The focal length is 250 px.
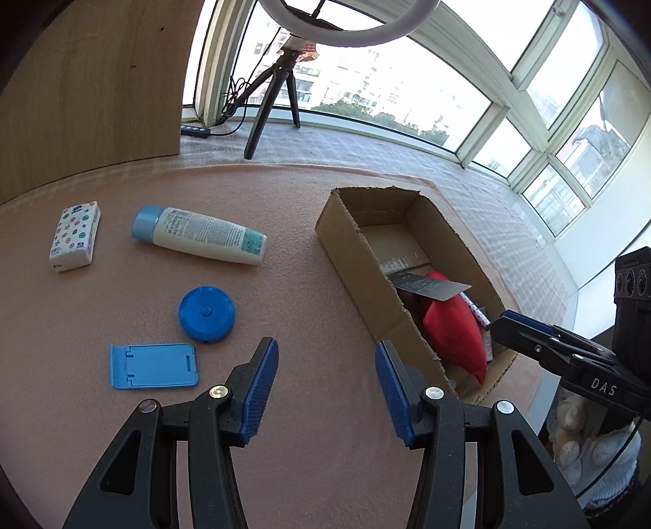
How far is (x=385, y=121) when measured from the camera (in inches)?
23.88

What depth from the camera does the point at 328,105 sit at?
50.7cm

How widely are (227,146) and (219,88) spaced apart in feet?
0.394

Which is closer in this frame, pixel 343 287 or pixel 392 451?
pixel 392 451

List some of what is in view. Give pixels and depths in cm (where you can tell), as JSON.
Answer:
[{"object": "patterned tissue pack", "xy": [75, 235]}, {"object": "cardboard box", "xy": [365, 261], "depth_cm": 22.7}, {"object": "round blue tape measure", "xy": [207, 313], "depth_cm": 19.0}, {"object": "white lotion bottle", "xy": [200, 234], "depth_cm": 21.4}, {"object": "blue phone stand", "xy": [154, 366], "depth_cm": 15.6}]

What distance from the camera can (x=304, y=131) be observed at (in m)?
0.476

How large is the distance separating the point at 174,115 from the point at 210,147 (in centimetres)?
9.0

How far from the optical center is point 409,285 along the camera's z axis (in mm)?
262

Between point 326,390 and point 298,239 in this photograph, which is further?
point 298,239

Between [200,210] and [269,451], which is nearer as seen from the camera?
[269,451]

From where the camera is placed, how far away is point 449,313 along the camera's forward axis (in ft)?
0.719

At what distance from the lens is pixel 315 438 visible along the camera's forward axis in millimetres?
175

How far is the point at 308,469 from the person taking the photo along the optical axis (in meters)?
0.157

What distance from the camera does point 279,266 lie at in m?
0.258

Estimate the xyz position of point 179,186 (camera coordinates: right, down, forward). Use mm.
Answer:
(-191, -117, 269)

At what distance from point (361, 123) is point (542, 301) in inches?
27.34

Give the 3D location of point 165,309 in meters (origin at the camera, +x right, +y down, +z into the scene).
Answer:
(-0.143, 0.029, 0.188)

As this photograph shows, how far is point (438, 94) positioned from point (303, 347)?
31.28 inches
